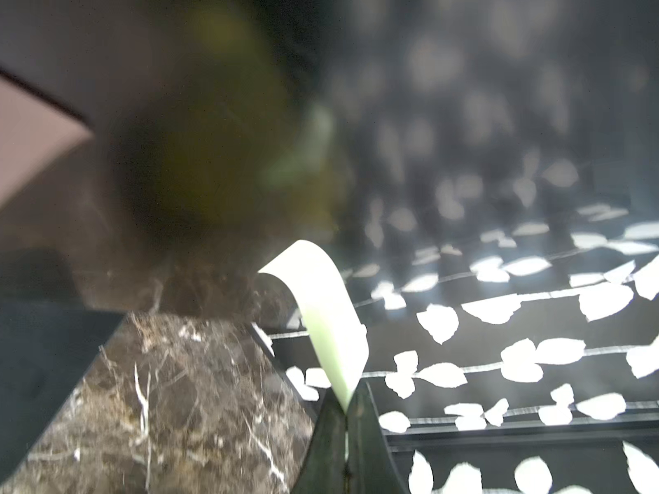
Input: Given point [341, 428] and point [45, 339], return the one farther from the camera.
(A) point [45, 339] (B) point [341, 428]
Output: (A) point [45, 339]
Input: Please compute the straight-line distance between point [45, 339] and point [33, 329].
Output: 1.2cm.
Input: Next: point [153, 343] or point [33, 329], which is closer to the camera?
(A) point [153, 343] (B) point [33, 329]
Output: (B) point [33, 329]
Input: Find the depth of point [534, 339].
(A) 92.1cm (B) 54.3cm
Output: (B) 54.3cm
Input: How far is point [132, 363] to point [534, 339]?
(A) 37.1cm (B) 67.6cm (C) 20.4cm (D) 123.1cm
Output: (B) 67.6cm
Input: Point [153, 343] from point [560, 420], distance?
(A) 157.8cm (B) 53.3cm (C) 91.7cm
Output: (C) 91.7cm
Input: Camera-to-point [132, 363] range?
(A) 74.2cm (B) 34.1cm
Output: (B) 34.1cm
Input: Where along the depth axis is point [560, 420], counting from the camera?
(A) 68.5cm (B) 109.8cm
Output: (A) 68.5cm
